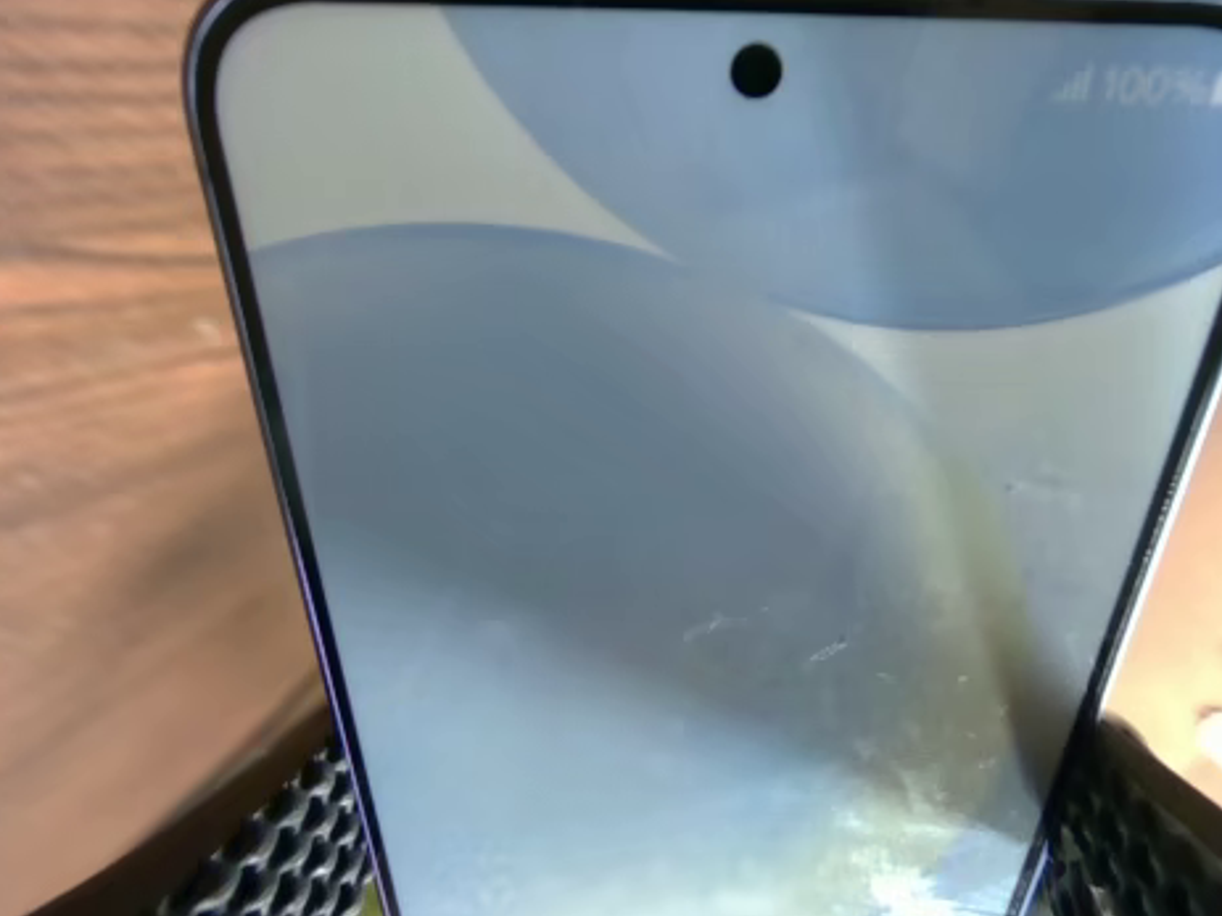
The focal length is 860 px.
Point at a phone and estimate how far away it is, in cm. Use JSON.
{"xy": [745, 278], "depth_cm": 6.5}
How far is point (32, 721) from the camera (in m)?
0.263
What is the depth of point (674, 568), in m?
0.076
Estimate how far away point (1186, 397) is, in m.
0.069
